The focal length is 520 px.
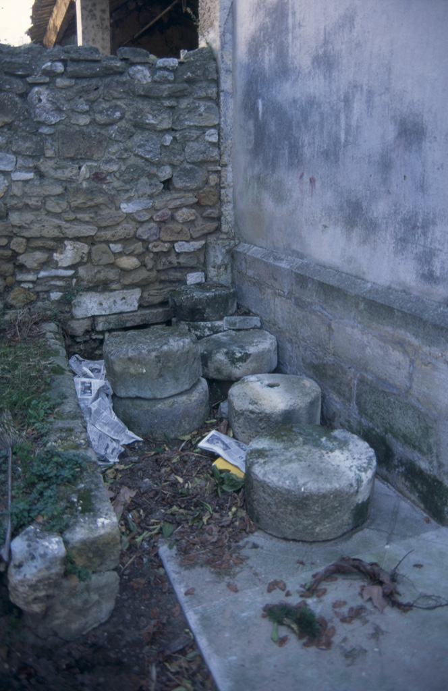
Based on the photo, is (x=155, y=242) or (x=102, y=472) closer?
(x=102, y=472)

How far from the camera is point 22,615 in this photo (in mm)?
2287

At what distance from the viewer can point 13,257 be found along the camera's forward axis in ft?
15.6

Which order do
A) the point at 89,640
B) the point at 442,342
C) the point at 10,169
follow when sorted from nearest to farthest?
the point at 89,640
the point at 442,342
the point at 10,169

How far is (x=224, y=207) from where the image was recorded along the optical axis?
5.30 metres

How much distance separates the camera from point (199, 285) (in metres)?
5.26

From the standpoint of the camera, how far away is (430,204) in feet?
9.41

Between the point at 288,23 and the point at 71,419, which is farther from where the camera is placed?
the point at 288,23

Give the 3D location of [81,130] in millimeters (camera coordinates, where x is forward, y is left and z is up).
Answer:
(4617, 1263, 1911)

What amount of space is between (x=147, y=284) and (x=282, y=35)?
2.49m

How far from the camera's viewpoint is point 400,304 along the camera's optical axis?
313 centimetres

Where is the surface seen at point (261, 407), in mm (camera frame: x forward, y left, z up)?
(3650, -263, -439)

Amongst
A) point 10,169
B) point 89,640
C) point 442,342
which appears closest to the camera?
point 89,640

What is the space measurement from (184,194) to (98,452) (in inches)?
106

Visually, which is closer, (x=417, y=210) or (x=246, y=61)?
(x=417, y=210)

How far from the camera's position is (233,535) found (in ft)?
9.95

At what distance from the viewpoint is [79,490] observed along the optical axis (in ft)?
8.58

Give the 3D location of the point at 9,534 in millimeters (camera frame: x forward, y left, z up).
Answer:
(2336, 967, -848)

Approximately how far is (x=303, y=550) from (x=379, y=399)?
3.69 ft

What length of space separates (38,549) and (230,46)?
465cm

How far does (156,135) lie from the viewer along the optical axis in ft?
15.9

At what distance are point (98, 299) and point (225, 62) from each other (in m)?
2.55

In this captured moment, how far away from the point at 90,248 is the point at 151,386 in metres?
1.78
